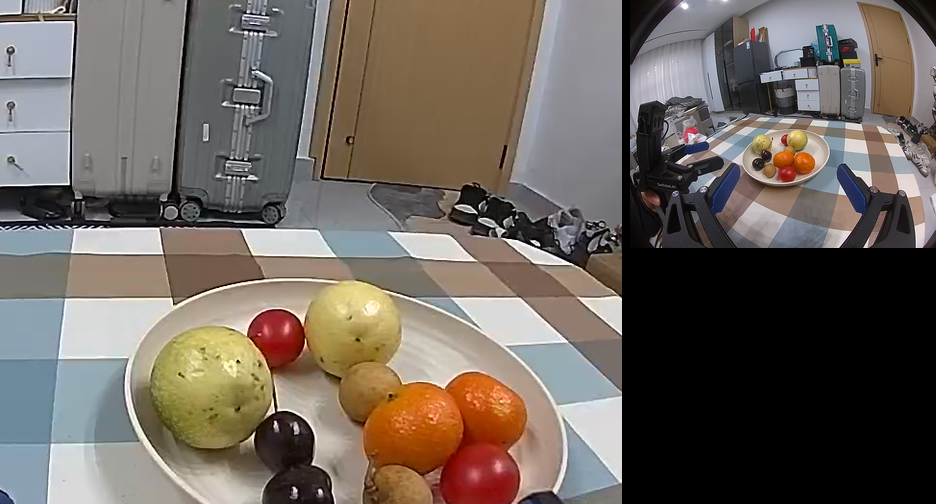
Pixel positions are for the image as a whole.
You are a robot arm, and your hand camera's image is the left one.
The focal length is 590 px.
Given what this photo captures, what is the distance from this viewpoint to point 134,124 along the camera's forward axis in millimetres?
1813

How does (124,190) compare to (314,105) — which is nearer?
(124,190)

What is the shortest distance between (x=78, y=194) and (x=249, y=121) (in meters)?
0.618

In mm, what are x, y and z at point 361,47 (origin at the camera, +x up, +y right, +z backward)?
(1015, 257, -2805)

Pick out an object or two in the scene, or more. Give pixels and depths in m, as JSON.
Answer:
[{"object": "cream plate", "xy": [542, 475], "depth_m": 0.260}]

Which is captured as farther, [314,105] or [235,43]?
[314,105]

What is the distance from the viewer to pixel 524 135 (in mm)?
3297

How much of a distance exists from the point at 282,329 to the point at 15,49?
164.7 cm

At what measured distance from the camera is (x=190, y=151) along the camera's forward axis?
192.3cm

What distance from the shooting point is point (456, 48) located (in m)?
2.927

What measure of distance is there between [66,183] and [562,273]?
1.640m

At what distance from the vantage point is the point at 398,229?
251.1 cm

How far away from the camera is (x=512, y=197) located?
3.278m

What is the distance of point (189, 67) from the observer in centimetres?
180.7

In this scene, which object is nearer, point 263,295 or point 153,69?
point 263,295

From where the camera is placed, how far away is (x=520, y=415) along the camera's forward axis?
0.278 m

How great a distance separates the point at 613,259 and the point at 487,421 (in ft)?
5.952

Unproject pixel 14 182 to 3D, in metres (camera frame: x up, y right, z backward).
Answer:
(0.247, -0.958, -1.757)
